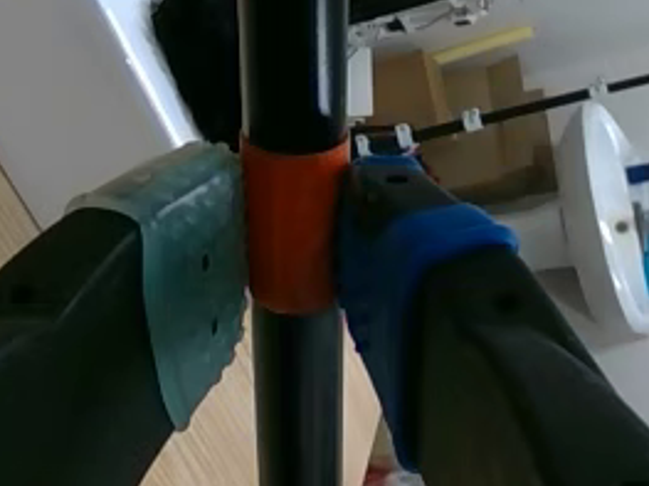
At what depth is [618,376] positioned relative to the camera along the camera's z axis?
8.507 feet

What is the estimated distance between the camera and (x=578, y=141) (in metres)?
2.315

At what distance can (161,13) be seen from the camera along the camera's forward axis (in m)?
0.359

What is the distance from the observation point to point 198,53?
0.375 m

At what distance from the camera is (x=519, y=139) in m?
2.637

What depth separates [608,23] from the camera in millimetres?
2527

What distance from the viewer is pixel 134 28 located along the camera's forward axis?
0.344m

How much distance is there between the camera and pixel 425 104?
8.312 feet

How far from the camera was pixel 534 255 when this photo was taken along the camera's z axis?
8.275ft
